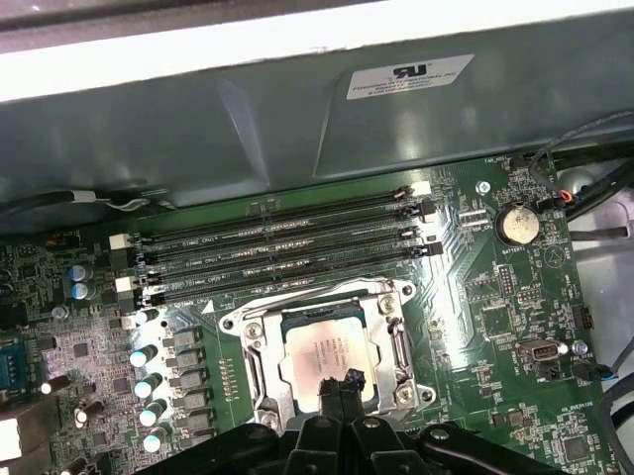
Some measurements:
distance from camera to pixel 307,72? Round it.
4 inches.
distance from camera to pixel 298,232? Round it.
8 inches.
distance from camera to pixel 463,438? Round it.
4 inches.
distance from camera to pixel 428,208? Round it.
8 inches.
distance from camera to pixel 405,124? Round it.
6 inches.
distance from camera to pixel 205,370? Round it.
8 inches.
